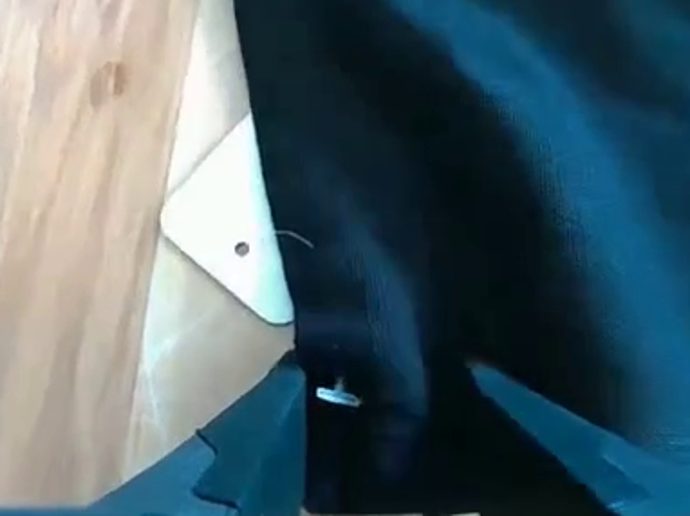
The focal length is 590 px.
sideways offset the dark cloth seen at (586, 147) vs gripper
right: 4.0 centimetres

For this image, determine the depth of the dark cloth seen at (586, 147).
11.7 centimetres

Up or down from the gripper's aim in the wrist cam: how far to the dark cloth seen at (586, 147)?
up: 4.1 centimetres

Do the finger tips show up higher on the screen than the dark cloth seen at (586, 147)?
no

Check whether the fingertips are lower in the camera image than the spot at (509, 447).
no

